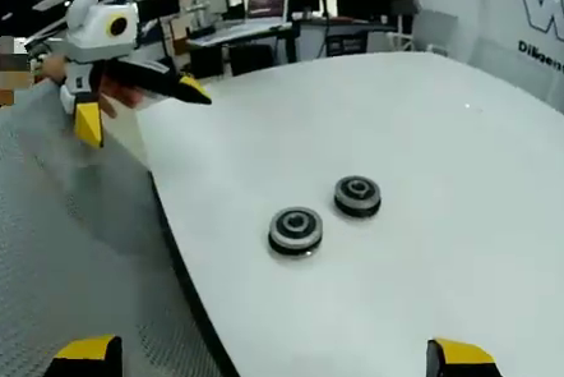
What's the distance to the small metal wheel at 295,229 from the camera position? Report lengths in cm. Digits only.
20.3

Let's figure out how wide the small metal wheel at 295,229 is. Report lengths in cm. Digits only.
4.1

